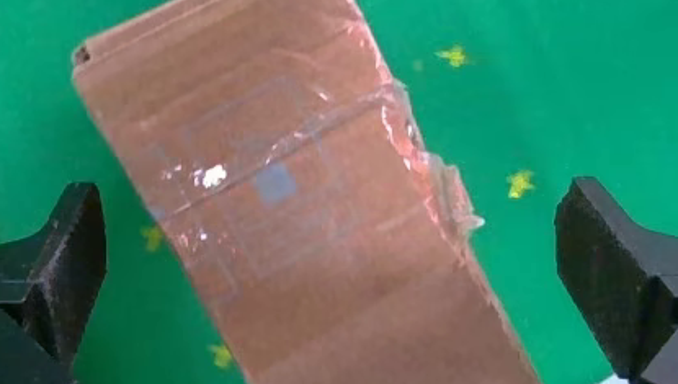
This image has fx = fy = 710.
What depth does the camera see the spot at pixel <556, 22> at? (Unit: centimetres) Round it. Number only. 39
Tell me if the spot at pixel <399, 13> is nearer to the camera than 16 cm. Nope.
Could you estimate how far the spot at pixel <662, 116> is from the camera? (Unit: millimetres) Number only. 412
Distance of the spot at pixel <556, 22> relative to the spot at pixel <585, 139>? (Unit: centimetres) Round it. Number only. 7
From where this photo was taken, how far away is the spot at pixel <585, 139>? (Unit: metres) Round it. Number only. 0.40
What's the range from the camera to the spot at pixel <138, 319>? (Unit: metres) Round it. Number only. 0.36
